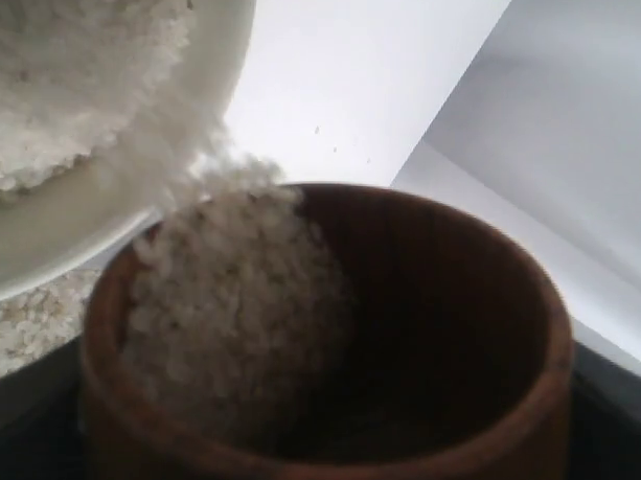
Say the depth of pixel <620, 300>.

50.8 cm

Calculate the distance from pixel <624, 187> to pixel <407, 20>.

31.9 cm

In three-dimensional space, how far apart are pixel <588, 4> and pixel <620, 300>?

31.9 cm

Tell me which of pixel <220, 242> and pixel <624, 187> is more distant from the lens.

pixel <624, 187>

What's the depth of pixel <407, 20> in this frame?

34.7 cm

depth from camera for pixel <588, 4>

55.9 cm

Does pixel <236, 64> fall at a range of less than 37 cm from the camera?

yep

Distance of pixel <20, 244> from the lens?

13.4 cm

